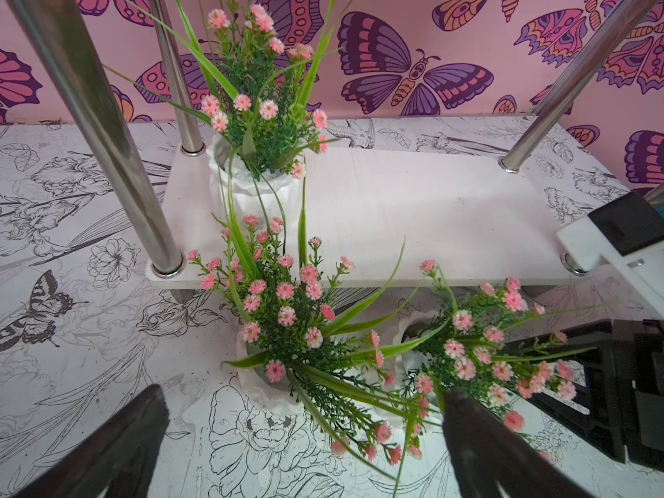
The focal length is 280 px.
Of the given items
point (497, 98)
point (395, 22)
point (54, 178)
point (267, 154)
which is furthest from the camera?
point (497, 98)

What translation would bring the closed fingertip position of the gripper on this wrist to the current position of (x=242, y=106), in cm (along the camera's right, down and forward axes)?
(-4.5, -12.9, 6.7)

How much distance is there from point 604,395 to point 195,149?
0.420 m

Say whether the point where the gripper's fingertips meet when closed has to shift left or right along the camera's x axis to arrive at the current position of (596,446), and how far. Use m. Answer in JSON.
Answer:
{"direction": "right", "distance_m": 0.176}

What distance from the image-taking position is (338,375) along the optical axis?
183 millimetres

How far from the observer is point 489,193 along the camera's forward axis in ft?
1.335

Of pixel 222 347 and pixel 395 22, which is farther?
pixel 395 22

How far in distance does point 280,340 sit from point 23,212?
15.27 inches

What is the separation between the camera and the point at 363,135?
531 millimetres

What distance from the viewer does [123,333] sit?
27.1 centimetres

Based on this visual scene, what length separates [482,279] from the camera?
12.71 inches

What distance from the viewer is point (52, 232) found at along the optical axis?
30.7 cm

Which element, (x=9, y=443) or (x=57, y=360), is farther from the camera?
(x=57, y=360)

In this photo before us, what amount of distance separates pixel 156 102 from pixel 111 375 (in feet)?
1.354

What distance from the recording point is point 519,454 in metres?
0.075

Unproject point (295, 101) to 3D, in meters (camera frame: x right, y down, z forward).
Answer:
(-0.028, -0.100, 0.200)

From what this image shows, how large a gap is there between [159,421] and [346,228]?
0.846ft

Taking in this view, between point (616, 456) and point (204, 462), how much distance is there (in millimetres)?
292

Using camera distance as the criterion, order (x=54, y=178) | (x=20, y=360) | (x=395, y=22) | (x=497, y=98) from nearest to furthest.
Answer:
1. (x=20, y=360)
2. (x=54, y=178)
3. (x=395, y=22)
4. (x=497, y=98)

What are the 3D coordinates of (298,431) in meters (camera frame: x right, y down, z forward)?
(-0.033, 0.160, 0.264)

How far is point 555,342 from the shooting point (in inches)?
8.63

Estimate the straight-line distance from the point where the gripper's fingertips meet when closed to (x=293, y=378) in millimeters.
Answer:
100

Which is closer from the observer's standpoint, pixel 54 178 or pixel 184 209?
pixel 184 209

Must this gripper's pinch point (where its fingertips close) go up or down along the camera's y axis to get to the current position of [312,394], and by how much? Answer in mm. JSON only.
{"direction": "down", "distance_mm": 38}

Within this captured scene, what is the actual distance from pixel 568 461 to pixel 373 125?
1.684ft

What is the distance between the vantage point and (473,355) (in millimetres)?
218

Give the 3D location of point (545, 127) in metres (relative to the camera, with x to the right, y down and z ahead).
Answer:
(0.273, -0.148, 0.388)
